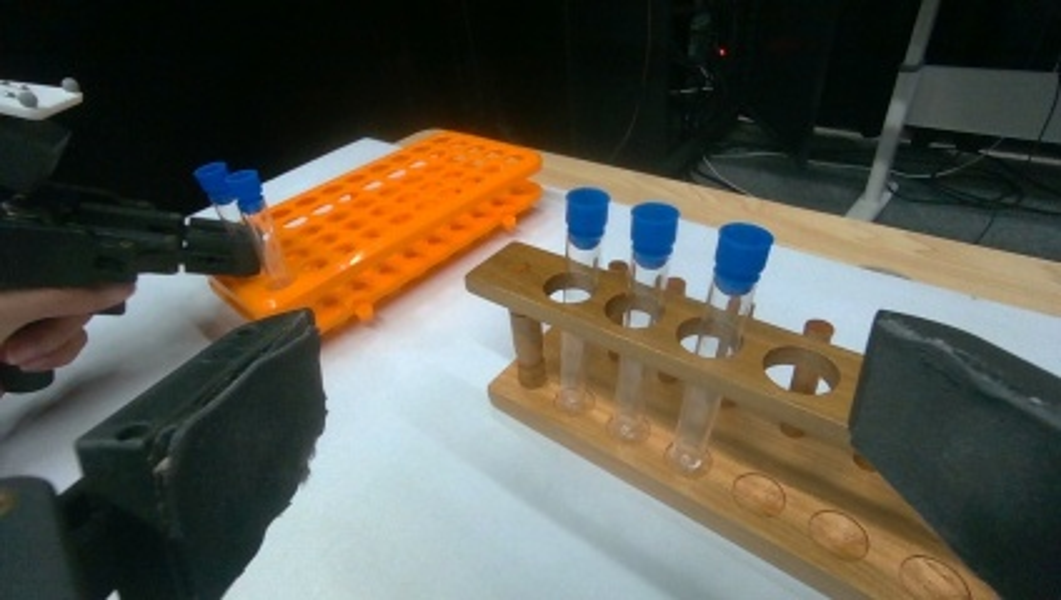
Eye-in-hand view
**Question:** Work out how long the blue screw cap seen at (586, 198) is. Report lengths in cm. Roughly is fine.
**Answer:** 2

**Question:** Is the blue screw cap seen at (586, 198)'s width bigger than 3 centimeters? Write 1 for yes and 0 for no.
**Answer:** 0

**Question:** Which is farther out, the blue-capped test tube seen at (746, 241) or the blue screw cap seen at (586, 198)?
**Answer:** blue screw cap

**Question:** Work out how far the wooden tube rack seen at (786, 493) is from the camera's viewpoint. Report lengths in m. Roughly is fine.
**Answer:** 0.22

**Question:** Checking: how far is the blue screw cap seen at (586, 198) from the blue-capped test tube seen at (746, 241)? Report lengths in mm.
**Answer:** 60

